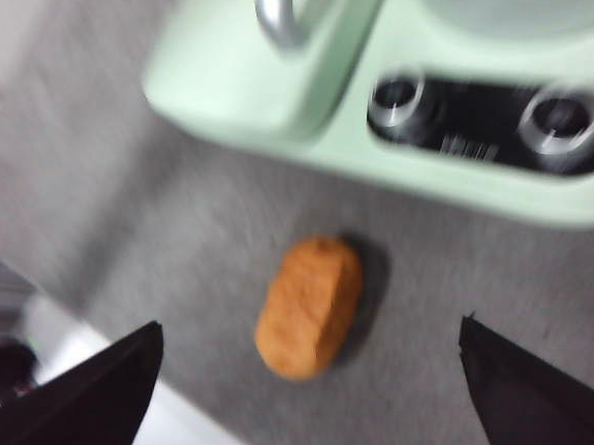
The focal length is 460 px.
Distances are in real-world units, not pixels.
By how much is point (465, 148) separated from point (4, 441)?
0.762ft

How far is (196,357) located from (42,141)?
15.92 inches

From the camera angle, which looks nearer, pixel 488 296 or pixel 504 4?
pixel 504 4

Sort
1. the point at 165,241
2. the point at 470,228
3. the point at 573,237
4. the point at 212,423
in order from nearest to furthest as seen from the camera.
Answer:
the point at 573,237 < the point at 470,228 < the point at 212,423 < the point at 165,241

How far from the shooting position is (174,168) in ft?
1.518

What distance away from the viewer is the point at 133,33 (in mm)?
575

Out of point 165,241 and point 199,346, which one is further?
point 165,241

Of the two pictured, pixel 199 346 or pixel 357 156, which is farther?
pixel 199 346

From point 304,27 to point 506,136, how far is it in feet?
0.441

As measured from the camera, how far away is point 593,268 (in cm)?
24.7

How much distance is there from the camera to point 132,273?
45.1 cm

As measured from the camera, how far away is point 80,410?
8.7 centimetres

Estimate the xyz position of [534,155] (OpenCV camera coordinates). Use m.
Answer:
(0.116, -0.033, 0.225)

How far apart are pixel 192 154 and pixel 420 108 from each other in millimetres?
262

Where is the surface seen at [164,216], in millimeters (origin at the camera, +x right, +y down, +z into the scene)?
(-126, -6, 450)

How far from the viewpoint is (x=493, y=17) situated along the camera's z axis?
0.771 feet

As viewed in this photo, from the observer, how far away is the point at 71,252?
1.686ft

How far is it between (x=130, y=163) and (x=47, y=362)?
219 millimetres

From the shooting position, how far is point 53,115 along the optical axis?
0.622 metres

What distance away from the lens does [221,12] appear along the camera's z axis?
346 mm

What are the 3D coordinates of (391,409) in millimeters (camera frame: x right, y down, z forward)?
(58, 115, 286)

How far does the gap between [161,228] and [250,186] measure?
10.6 cm

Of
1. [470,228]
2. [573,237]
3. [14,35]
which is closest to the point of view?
[573,237]
